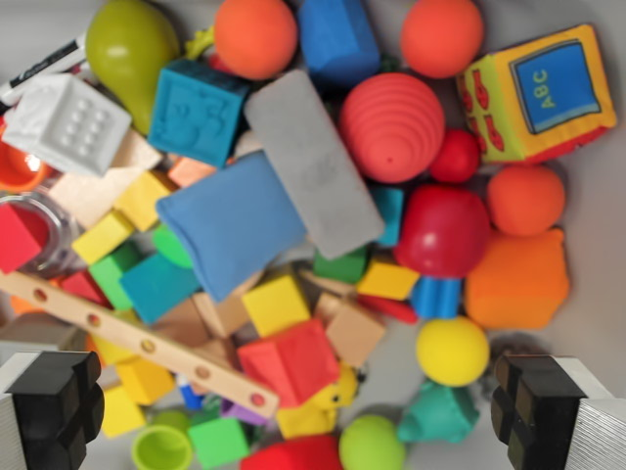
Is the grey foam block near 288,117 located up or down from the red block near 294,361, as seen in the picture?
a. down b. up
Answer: b
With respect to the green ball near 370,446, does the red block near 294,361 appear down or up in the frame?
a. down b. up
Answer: b
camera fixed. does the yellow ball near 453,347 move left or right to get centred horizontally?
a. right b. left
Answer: b
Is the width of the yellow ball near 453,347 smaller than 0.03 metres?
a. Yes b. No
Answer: b
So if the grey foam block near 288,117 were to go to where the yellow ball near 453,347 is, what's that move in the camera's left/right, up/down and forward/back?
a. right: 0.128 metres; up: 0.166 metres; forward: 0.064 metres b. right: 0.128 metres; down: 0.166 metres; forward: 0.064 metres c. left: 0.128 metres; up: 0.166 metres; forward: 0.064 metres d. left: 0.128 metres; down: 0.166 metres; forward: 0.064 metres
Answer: b
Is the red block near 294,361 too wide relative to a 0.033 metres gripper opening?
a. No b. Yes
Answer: b
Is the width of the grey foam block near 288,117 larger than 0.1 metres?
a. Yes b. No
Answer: b
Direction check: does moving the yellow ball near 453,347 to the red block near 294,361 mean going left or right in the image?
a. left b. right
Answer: a
